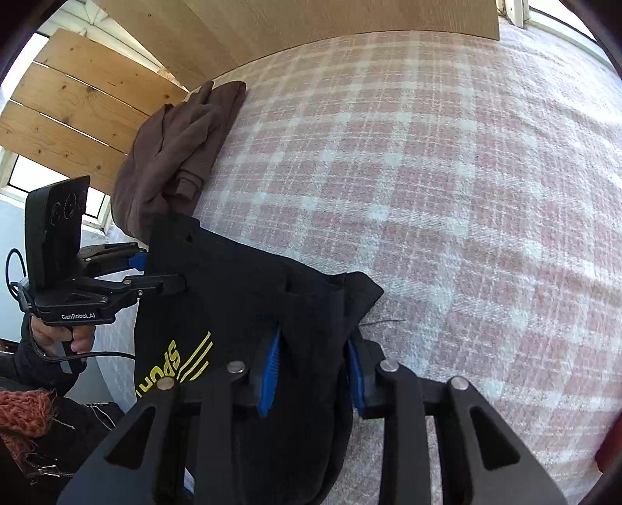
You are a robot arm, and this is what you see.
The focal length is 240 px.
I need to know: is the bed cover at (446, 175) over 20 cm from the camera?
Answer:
No.
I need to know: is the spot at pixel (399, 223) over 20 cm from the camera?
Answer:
No.
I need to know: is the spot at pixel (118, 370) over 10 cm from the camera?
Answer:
Yes.
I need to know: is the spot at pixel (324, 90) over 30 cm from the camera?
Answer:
No.
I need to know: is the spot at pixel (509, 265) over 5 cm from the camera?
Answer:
Yes.
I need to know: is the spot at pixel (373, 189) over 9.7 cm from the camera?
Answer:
Yes.
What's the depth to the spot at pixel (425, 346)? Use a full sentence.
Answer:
The range from the camera to the spot at pixel (425, 346) is 10.7 cm.
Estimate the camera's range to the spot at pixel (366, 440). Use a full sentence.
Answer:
The spot at pixel (366, 440) lies at roughly 10.5 cm from the camera.
